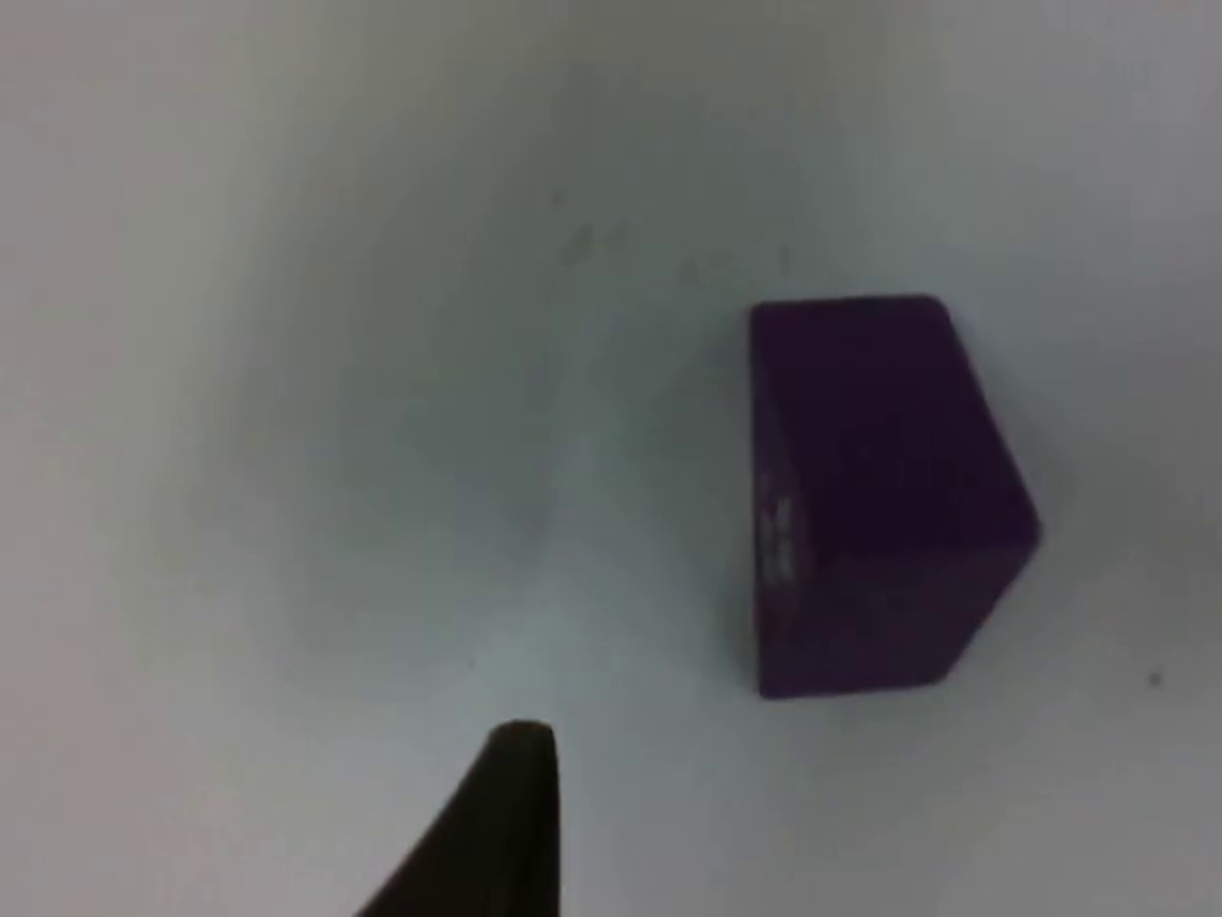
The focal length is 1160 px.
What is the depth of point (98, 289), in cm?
15.1
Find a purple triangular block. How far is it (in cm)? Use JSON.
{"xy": [879, 503], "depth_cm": 14.1}
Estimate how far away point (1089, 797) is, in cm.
18.5
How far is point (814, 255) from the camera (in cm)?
16.5
